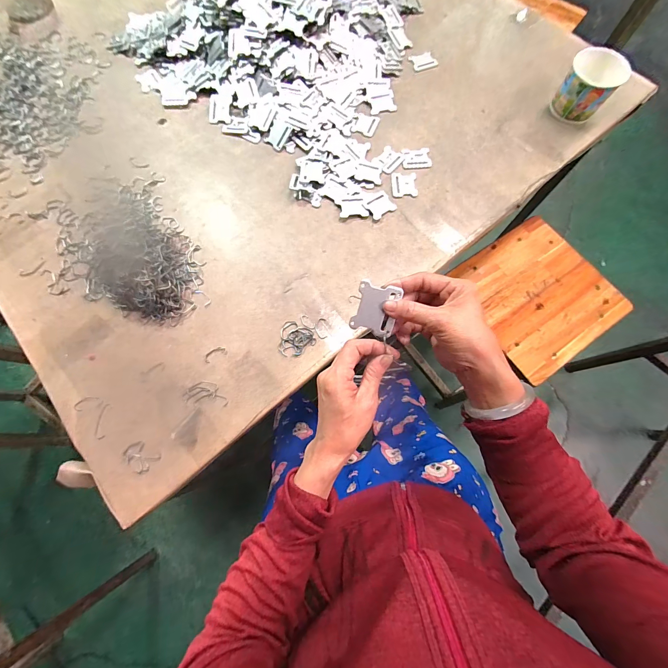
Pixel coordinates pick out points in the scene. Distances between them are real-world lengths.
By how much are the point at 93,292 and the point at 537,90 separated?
0.903m

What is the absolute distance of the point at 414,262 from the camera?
0.508 metres

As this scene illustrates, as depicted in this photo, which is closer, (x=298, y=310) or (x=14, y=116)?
(x=298, y=310)

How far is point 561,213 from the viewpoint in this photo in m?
1.359

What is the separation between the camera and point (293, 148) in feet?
1.895

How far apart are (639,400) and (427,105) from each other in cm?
131.6

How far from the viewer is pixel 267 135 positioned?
58.5 centimetres

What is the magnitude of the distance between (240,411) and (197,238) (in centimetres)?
30.7

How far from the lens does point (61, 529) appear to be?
3.779ft

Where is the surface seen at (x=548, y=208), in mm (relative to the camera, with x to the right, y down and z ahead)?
(963, -562, 1383)

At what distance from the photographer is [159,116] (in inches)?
24.07

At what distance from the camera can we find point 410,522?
368 millimetres

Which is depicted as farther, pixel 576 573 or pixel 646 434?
pixel 646 434

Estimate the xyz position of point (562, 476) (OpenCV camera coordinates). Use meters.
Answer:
(0.213, 0.133, 0.286)

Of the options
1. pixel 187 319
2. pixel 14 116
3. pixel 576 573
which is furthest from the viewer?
pixel 14 116

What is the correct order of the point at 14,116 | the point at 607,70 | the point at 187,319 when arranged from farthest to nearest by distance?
the point at 14,116 > the point at 607,70 > the point at 187,319

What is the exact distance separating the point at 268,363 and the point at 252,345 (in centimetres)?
4.0

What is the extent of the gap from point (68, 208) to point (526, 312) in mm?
917

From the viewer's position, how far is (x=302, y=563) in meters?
0.299

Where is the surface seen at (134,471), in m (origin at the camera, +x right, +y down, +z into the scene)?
(-0.276, 0.191, 0.420)

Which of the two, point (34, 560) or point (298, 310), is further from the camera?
point (34, 560)

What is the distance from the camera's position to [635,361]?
1.119 m

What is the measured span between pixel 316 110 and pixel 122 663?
67.57 inches
